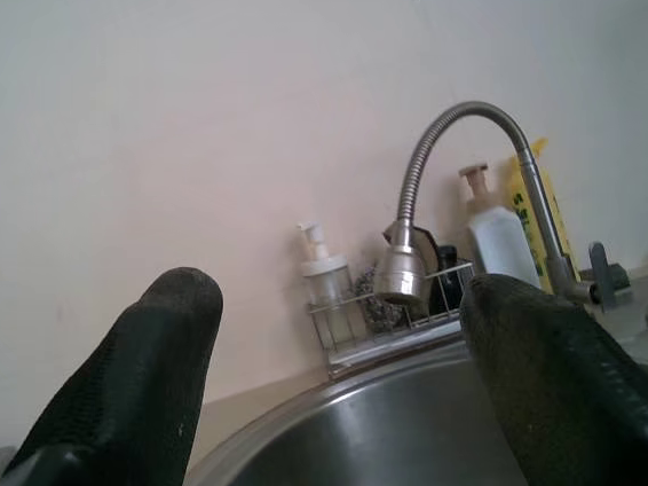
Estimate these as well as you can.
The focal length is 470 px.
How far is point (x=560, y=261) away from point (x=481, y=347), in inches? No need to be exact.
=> 18 inches
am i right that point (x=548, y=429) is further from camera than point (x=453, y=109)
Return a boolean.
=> false
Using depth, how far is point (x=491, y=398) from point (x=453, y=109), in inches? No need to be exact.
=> 16 inches
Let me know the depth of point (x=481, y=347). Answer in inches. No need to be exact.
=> 4 inches
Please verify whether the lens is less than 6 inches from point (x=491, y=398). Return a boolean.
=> true
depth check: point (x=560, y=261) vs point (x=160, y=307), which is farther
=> point (x=560, y=261)
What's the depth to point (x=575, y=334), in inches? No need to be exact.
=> 3 inches
